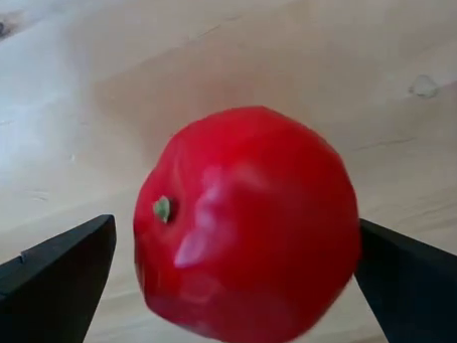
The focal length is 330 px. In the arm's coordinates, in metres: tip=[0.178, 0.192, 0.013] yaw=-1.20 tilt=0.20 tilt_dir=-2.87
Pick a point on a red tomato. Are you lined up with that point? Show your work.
Red tomato: pixel (248, 225)
Going straight down, the gripper lands at: (237, 233)
Offset right in the image ≈ -0.001 m
Offset up in the image ≈ 0.026 m
Image right, in the arm's axes = (cos(yaw), sin(yaw)) = (cos(-1.20), sin(-1.20)) = (0.362, -0.932)
Image up, in the arm's axes = (-sin(yaw), cos(yaw)) = (0.932, 0.362)
Move = offset right × image right + offset up × image up = -0.001 × (0.362, -0.932) + 0.026 × (0.932, 0.362) = (0.024, 0.010) m
New position = tip + move = (0.178, 0.192) + (0.024, 0.010) = (0.202, 0.202) m
Length of the move = √(0.024² + 0.010²) = 0.026 m
Lined up (within 0.02 m)? 0.026 ≥ 0.02, so no
